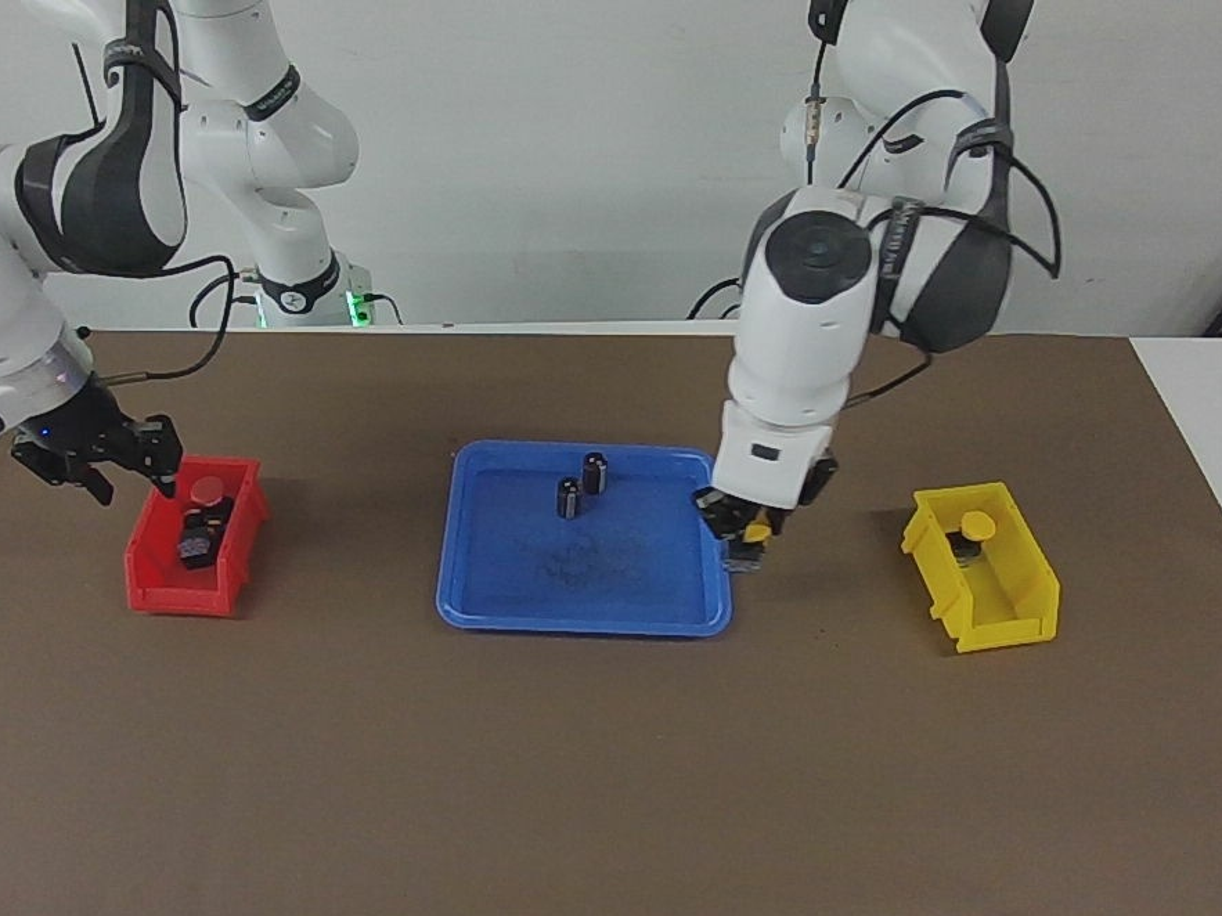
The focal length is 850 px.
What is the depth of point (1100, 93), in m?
1.626
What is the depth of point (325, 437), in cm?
112.2
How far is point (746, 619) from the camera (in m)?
0.980
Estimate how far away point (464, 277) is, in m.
1.943
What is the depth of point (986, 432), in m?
1.144
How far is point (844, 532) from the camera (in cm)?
104.7
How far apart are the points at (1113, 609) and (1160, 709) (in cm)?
12.3
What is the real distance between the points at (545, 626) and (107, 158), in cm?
60.5
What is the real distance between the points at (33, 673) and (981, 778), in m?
1.014
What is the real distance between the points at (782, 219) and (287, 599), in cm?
69.8
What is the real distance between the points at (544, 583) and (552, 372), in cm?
34.3
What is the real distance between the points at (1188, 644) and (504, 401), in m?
0.873
